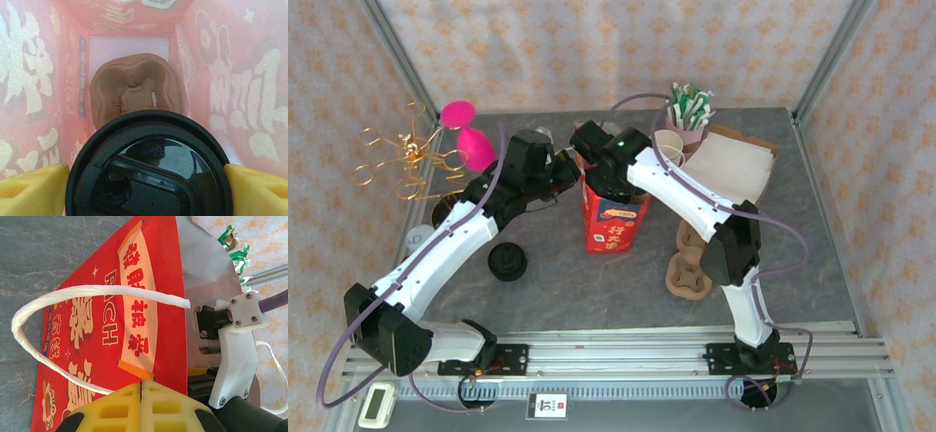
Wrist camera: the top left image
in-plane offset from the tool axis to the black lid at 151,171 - Right: 0.2 cm, up: 1.4 cm.
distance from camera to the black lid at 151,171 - 7.6 cm.
